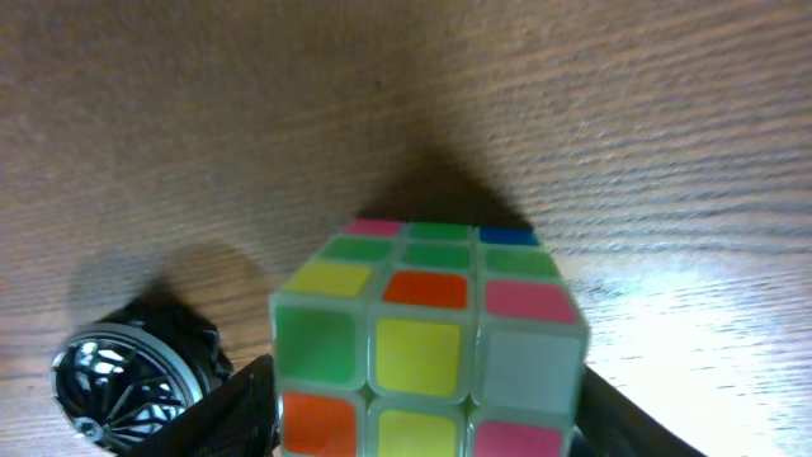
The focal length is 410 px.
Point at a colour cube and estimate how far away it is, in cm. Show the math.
Pixel: (429, 329)
Endpoints: (274, 338), (588, 338)
Span in pixels = 588 - 274 = 314 px
Physical span: about 5.6 cm
Distance = focal length * physical span / span in pixels = 410 * 5.6 / 314 = 7.3 cm
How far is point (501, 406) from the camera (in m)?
0.073
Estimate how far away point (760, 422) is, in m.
0.126
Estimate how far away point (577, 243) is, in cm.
11.9
